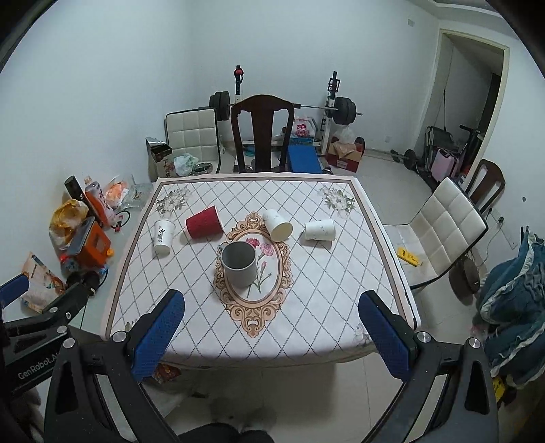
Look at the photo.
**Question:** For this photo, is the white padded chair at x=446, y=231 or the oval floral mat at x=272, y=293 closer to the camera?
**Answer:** The oval floral mat is closer to the camera.

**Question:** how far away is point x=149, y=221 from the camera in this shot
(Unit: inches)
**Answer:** 26.8 in.

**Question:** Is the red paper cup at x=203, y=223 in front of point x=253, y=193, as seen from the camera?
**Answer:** Yes

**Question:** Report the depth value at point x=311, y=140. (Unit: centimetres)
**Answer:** Around 211.7 cm.

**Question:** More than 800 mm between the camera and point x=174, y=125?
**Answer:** Yes

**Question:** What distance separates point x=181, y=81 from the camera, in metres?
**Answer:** About 1.413 m.

